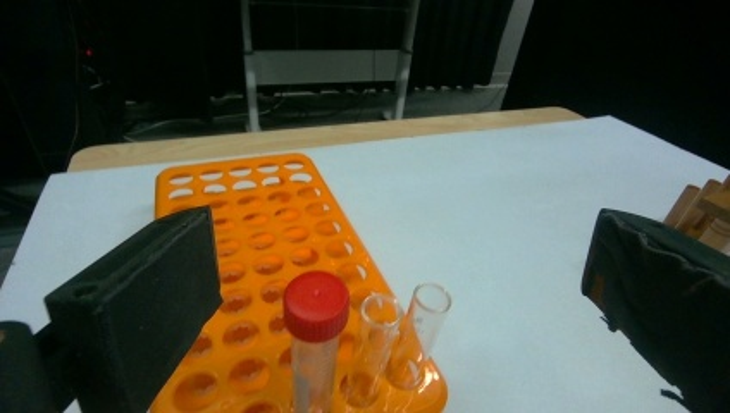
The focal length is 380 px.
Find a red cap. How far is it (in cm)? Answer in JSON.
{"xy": [315, 293], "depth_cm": 11.8}
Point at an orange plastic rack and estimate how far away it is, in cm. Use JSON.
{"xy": [284, 233], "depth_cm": 25.5}
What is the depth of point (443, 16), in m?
2.26
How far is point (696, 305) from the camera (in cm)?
6.0
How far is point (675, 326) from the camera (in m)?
0.06
